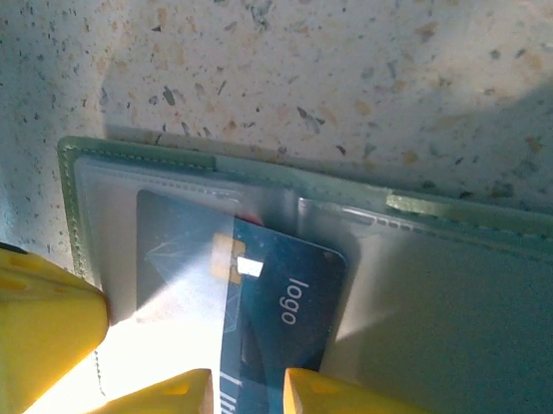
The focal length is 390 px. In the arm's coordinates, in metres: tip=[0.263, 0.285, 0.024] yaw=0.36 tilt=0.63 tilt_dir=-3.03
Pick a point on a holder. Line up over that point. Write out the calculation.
Holder: at (441, 330)
Spot straight below the gripper: (262, 375)
Offset right in the image ≈ 0.037 m
Offset up in the image ≈ 0.022 m
Image right, in the arm's axes = (cos(yaw), sin(yaw)) = (cos(0.36), sin(0.36)) = (0.936, 0.352)
Image up, in the arm's axes = (-sin(yaw), cos(yaw)) = (-0.352, 0.936)
Move = offset right × image right + offset up × image up = 0.037 × (0.936, 0.352) + 0.022 × (-0.352, 0.936) = (0.027, 0.034) m
Goal = tip + move = (0.263, 0.285) + (0.027, 0.034) = (0.290, 0.319) m
Length of the move = √(0.027² + 0.034²) = 0.043 m
Lined up before moving (within 0.02 m)? 0.043 ≥ 0.02, so no
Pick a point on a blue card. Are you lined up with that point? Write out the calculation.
Blue card: at (291, 300)
Spot straight below the gripper: (262, 375)
Offset right in the image ≈ 0.008 m
Offset up in the image ≈ 0.023 m
Image right, in the arm's axes = (cos(yaw), sin(yaw)) = (cos(0.36), sin(0.36)) = (0.936, 0.352)
Image up, in the arm's axes = (-sin(yaw), cos(yaw)) = (-0.352, 0.936)
Move = offset right × image right + offset up × image up = 0.008 × (0.936, 0.352) + 0.023 × (-0.352, 0.936) = (-0.001, 0.024) m
Goal = tip + move = (0.263, 0.285) + (-0.001, 0.024) = (0.262, 0.309) m
Length of the move = √((-0.001)² + 0.024²) = 0.024 m
Lined up (within 0.02 m)? 0.024 ≥ 0.02, so no
